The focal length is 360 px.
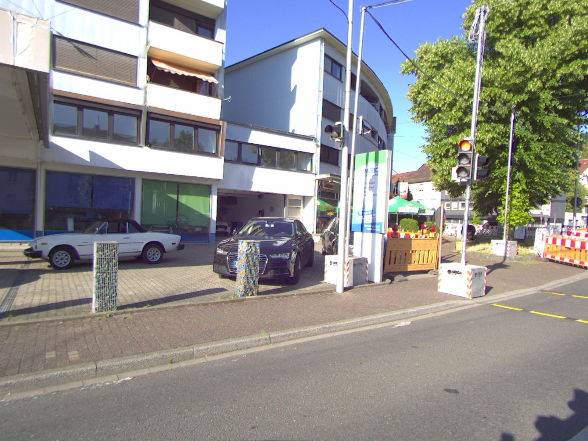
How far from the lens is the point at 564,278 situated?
11.0 meters

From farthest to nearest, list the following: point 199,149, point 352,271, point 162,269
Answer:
point 199,149 → point 162,269 → point 352,271

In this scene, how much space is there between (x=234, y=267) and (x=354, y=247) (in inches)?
149

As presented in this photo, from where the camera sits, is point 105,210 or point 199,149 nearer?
point 105,210

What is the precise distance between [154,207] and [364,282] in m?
11.7

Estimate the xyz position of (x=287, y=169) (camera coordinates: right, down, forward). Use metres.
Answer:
(-0.36, -2.76, 20.62)

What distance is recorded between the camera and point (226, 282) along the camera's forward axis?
301 inches

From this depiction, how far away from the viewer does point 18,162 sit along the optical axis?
13.4 meters

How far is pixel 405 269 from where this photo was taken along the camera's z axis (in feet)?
35.9

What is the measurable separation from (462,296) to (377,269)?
3.22 metres

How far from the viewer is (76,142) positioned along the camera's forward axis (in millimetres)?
13930

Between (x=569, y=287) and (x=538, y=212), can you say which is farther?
(x=538, y=212)

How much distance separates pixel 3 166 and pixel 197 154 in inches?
293

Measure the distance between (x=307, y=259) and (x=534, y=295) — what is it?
5572 mm

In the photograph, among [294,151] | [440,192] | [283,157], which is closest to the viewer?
[294,151]

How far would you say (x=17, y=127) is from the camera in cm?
1158

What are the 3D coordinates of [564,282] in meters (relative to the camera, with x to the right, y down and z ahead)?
(7.32, 1.62, 10.18)

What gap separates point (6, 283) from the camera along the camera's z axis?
682 centimetres

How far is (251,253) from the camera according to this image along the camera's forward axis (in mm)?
6509

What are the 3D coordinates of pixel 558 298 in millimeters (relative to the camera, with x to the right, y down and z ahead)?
(5609, 1588, 7980)

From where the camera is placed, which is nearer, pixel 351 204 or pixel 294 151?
pixel 351 204

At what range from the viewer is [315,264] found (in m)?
11.0

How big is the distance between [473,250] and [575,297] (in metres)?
8.17
